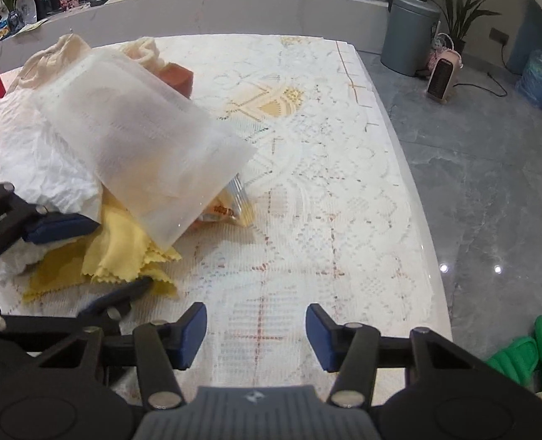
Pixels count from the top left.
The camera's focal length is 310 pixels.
closer one? the small heater at pixel column 444, row 76 / the spot at pixel column 54, row 59
spot at pixel column 54, row 59
If you measured from the camera, would pixel column 144, row 91 or the orange-brown block at pixel column 179, row 76 be closer?
pixel column 144, row 91
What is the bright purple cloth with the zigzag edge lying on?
The cloth with the zigzag edge is yellow, not purple, and it lies on the table.
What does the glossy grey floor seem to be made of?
Polished tile or stone
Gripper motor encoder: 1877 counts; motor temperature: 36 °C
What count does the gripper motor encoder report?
1877 counts
Tell me the distance between the camera and the white crumpled cloth at pixel column 16, row 151. In centimetres, please. Digits only.
15.4
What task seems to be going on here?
A robot gripper seems to be handling or sorting a pile of cloths and other items on a table.
Estimate the distance from the camera to the yellow zigzag-edged cloth at pixel column 125, row 255. In centimetres, please. Digits only.
16.9
